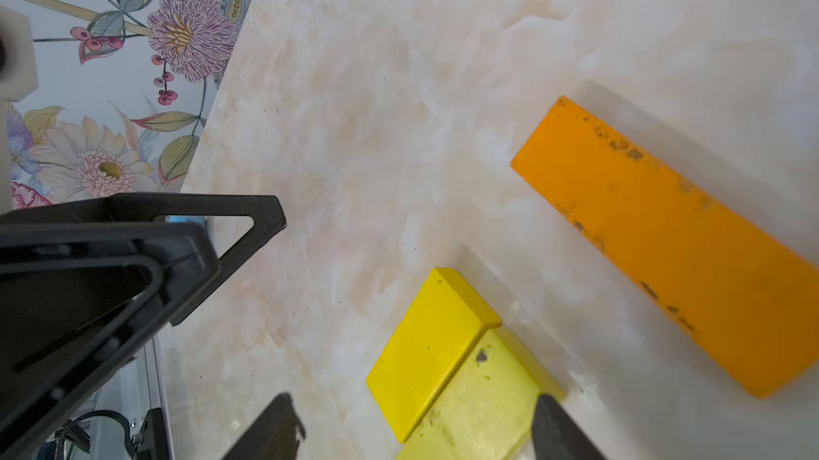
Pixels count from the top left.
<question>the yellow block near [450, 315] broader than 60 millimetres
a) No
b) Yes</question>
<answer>a) No</answer>
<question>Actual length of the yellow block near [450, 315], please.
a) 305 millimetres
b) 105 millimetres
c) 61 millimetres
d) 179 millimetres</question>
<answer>c) 61 millimetres</answer>
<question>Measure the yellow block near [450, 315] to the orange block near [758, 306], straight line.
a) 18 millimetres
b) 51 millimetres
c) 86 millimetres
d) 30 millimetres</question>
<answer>c) 86 millimetres</answer>
